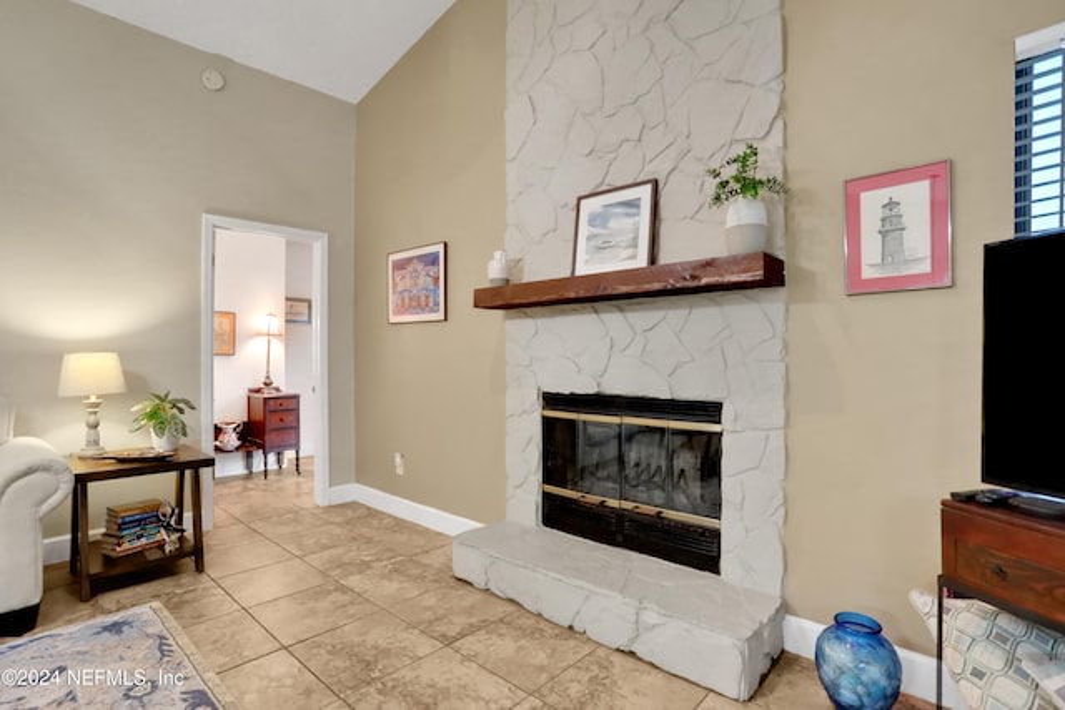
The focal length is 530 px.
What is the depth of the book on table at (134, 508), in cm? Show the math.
Edge pixels: (106, 512), (162, 506)
Physical span ≈ 31.5 cm
Span in pixels = √((162 - 106)² + (512 - 506)²) = 56 px
Depth = focal length · physical span / span in pixels = 530 · 31.5 / 56 = 298.1 cm
